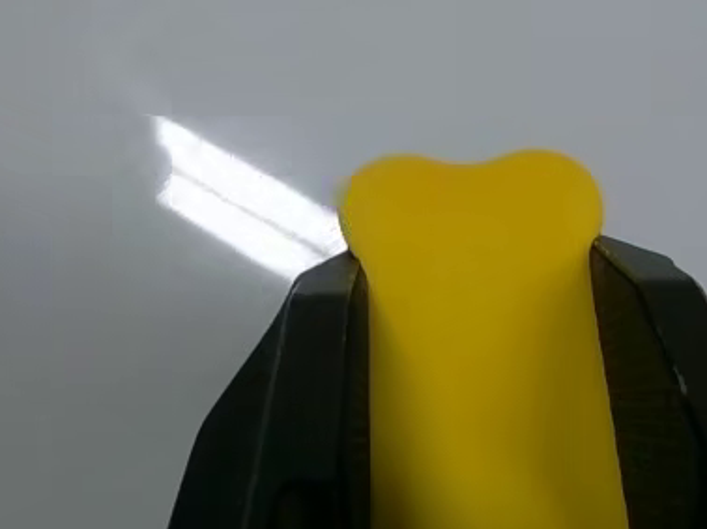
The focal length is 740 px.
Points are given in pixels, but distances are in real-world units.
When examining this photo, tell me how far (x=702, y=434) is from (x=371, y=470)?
0.121 feet

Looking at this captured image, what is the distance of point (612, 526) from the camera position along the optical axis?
8.1cm

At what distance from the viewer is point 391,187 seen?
0.321 feet

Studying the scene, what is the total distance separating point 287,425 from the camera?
0.067 m

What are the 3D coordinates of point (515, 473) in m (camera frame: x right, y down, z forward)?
(0.018, 0.023, 0.083)

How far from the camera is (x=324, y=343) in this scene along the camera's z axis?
0.075m

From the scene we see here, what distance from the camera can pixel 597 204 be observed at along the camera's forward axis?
0.318 feet

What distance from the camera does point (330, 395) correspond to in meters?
0.068

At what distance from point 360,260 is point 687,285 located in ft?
0.128

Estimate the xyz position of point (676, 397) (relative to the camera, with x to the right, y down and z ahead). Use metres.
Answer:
(0.029, 0.012, 0.066)

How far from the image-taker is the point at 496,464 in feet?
0.275

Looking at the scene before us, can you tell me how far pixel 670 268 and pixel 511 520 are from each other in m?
0.034

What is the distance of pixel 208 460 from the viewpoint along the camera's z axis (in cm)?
6.7

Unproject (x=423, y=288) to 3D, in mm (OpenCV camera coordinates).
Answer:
(9, 3, 92)

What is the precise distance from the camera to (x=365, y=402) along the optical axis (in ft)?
0.270
